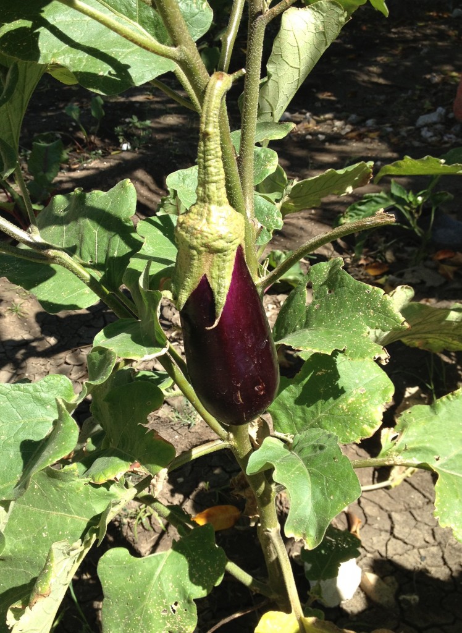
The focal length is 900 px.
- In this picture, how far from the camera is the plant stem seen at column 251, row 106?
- 62.3 cm
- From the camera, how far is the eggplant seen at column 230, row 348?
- 57.6 cm
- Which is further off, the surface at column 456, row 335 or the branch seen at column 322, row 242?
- the surface at column 456, row 335
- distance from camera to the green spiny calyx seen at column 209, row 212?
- 51.6 cm
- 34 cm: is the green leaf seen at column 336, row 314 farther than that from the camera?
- yes
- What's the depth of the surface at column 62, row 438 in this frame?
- 59.1 cm
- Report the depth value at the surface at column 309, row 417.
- 75.7 cm
